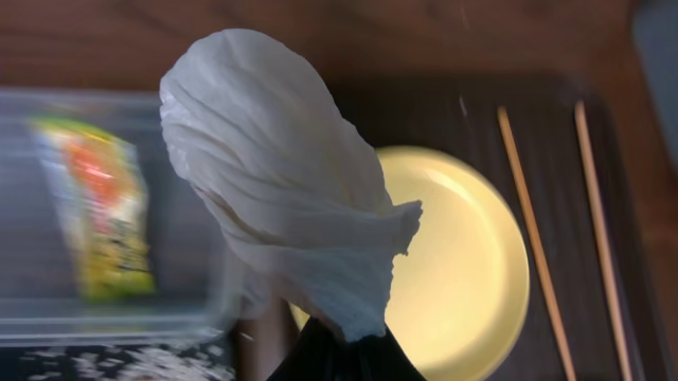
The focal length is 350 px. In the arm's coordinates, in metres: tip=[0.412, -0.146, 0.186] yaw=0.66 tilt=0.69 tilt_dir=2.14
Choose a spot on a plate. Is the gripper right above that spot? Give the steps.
Plate: at (460, 289)
Going straight down, the gripper lands at: (320, 284)
Error right in the picture ≈ 0.113 m
Error up in the picture ≈ -0.003 m
Picture right, in the arm's axes = (cos(yaw), sin(yaw)) = (cos(0.66), sin(0.66)) = (0.790, 0.613)
Picture up, in the arm's axes = (-sin(yaw), cos(yaw)) = (-0.613, 0.790)
Move = error right · picture right + error up · picture up = 0.113 · (0.790, 0.613) + (-0.003) · (-0.613, 0.790) = (0.091, 0.067) m
Target = tip + move = (0.412, -0.146) + (0.091, 0.067) = (0.503, -0.079) m
Length of the move = √(0.091² + 0.067²) = 0.113 m
Lined up (within 0.02 m)? 0.113 ≥ 0.02, so no
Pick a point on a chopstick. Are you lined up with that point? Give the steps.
Chopstick: at (510, 143)
Going straight down, the gripper lands at: (320, 284)
Error right in the picture ≈ 0.166 m
Error up in the picture ≈ 0.124 m
Picture right, in the arm's axes = (cos(yaw), sin(yaw)) = (cos(0.66), sin(0.66)) = (0.790, 0.613)
Picture up, in the arm's axes = (-sin(yaw), cos(yaw)) = (-0.613, 0.790)
Move = error right · picture right + error up · picture up = 0.166 · (0.790, 0.613) + 0.124 · (-0.613, 0.790) = (0.055, 0.200) m
Target = tip + move = (0.412, -0.146) + (0.055, 0.200) = (0.467, 0.054) m
Length of the move = √(0.055² + 0.200²) = 0.207 m
Lined up (within 0.02 m)? 0.207 ≥ 0.02, so no
